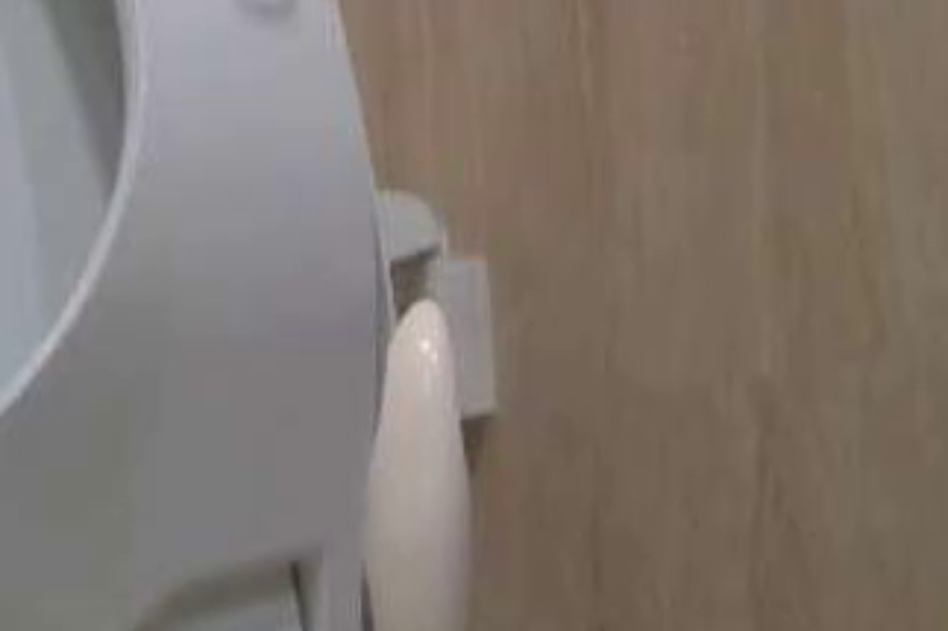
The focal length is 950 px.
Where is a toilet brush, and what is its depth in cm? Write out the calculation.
Location: (421, 567)
Endpoints: (365, 569), (468, 569)
Apparent size = 468 − 365 = 103 px
Physical size ≈ 2.0 cm
Depth = focal length × physical size ÷ apparent size = 950 × 2.0 ÷ 103 = 18.4 cm
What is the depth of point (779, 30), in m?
0.539
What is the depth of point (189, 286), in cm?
28.2
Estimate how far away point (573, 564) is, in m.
0.681
